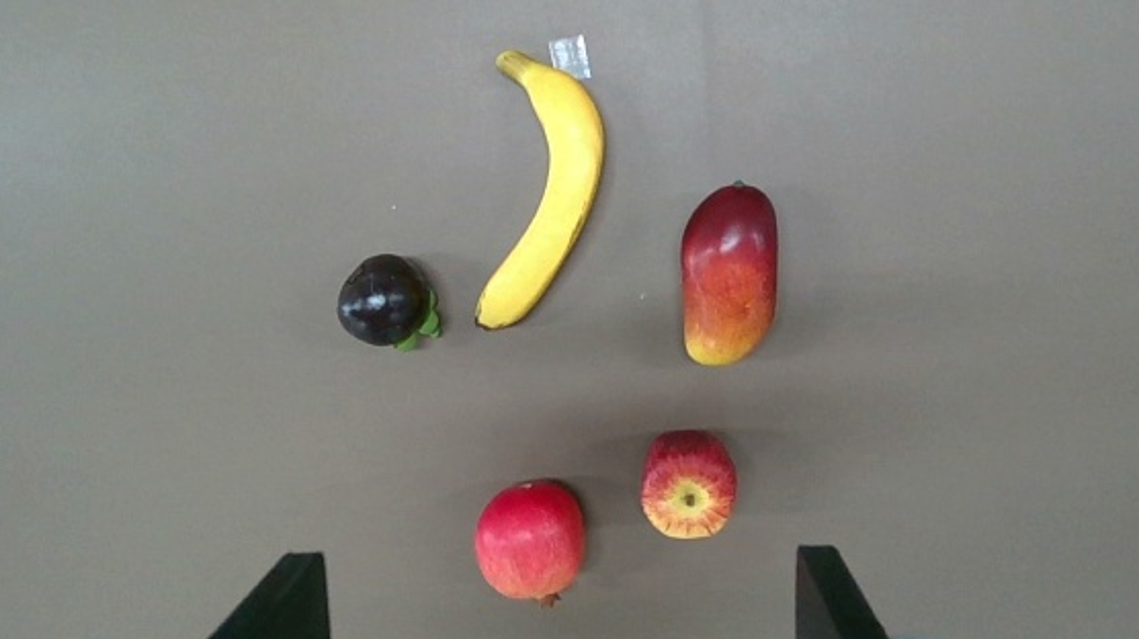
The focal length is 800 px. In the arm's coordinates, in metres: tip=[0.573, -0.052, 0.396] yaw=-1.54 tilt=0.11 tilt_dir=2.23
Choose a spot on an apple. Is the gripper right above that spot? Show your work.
Apple: pixel (689, 474)
Spot straight below the gripper: (654, 266)
Gap right in the picture ≈ 0.024 m
Gap up in the picture ≈ -0.128 m
Picture right, in the arm's axes = (cos(yaw), sin(yaw)) = (cos(-1.54), sin(-1.54)) = (0.031, -1.000)
Picture up, in the arm's axes = (-sin(yaw), cos(yaw)) = (1.000, 0.031)
Move = gap right * picture right + gap up * picture up = 0.024 * (0.031, -1.000) + (-0.128) * (1.000, 0.031) = (-0.127, -0.028) m
New position = tip + move = (0.573, -0.052) + (-0.127, -0.028) = (0.446, -0.080) m
Length of the move = sqrt((-0.127)^2 + (-0.028)^2) = 0.130 m
Lined up (within 0.02 m)? 0.130 >= 0.02, so no
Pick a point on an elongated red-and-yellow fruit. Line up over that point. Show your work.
Elongated red-and-yellow fruit: pixel (730, 236)
Spot straight below the gripper: (654, 266)
Gap right in the picture ≈ 0.050 m
Gap up in the picture ≈ 0.027 m
Picture right, in the arm's axes = (cos(yaw), sin(yaw)) = (cos(-1.54), sin(-1.54)) = (0.031, -1.000)
Picture up, in the arm's axes = (-sin(yaw), cos(yaw)) = (1.000, 0.031)
Move = gap right * picture right + gap up * picture up = 0.050 * (0.031, -1.000) + 0.027 * (1.000, 0.031) = (0.029, -0.049) m
New position = tip + move = (0.573, -0.052) + (0.029, -0.049) = (0.602, -0.101) m
Length of the move = sqrt(0.029^2 + (-0.049)^2) = 0.057 m
Lined up before the move (within 0.02 m)? 0.057 >= 0.02, so no
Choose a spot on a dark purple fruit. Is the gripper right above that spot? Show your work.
Dark purple fruit: pixel (386, 300)
Spot straight below the gripper: (654, 266)
Gap right in the picture ≈ -0.176 m
Gap up in the picture ≈ -0.014 m
Picture right, in the arm's axes = (cos(yaw), sin(yaw)) = (cos(-1.54), sin(-1.54)) = (0.031, -1.000)
Picture up, in the arm's axes = (-sin(yaw), cos(yaw)) = (1.000, 0.031)
Move = gap right * picture right + gap up * picture up = -0.176 * (0.031, -1.000) + (-0.014) * (1.000, 0.031) = (-0.019, 0.176) m
New position = tip + move = (0.573, -0.052) + (-0.019, 0.176) = (0.554, 0.124) m
Length of the move = sqrt((-0.019)^2 + 0.176^2) = 0.177 m
Lined up (within 0.02 m)? 0.177 >= 0.02, so no
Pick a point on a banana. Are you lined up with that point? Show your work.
Banana: pixel (562, 103)
Spot straight below the gripper: (654, 266)
Gap right in the picture ≈ -0.058 m
Gap up in the picture ≈ 0.113 m
Picture right, in the arm's axes = (cos(yaw), sin(yaw)) = (cos(-1.54), sin(-1.54)) = (0.031, -1.000)
Picture up, in the arm's axes = (-sin(yaw), cos(yaw)) = (1.000, 0.031)
Move = gap right * picture right + gap up * picture up = -0.058 * (0.031, -1.000) + 0.113 * (1.000, 0.031) = (0.111, 0.062) m
New position = tip + move = (0.573, -0.052) + (0.111, 0.062) = (0.684, 0.010) m
Length of the move = sqrt(0.111^2 + 0.062^2) = 0.127 m
Lined up (within 0.02 m)? 0.127 >= 0.02, so no
